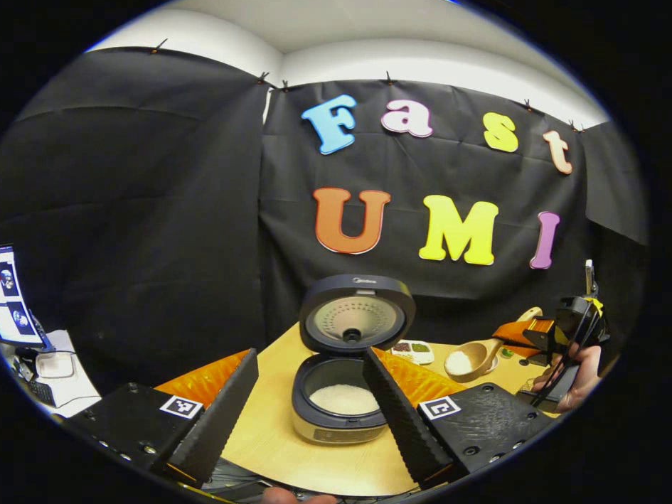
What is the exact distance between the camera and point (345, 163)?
910 millimetres

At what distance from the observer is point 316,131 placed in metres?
0.919

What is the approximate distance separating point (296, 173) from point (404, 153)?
48.2 centimetres

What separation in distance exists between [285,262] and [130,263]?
2.176 feet

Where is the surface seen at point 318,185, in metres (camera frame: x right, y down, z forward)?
(-0.075, -0.333, 0.953)

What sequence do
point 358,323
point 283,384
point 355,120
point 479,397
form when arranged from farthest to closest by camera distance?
1. point 355,120
2. point 283,384
3. point 358,323
4. point 479,397

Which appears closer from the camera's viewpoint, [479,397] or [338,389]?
[479,397]

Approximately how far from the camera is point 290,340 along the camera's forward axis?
0.728 meters

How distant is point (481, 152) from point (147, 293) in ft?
4.714

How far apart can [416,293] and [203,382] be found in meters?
0.903

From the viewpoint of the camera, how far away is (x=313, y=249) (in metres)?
0.966

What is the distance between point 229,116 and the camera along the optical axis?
73.2 cm

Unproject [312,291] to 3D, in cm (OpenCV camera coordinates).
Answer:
(-3.9, 7.5, 37.1)

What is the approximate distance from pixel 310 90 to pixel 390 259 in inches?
40.46

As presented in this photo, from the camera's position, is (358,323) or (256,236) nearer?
(358,323)

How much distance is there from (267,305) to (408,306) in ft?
2.736

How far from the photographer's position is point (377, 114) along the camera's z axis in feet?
2.734

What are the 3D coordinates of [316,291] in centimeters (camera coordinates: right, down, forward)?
(-3.1, 7.4, 36.4)

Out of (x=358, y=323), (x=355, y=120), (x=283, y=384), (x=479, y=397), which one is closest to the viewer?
(x=479, y=397)

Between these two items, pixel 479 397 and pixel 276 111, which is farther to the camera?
pixel 276 111

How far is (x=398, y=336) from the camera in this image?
0.426 metres

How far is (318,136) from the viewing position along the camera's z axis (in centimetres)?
92.1

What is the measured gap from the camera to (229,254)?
2.814ft
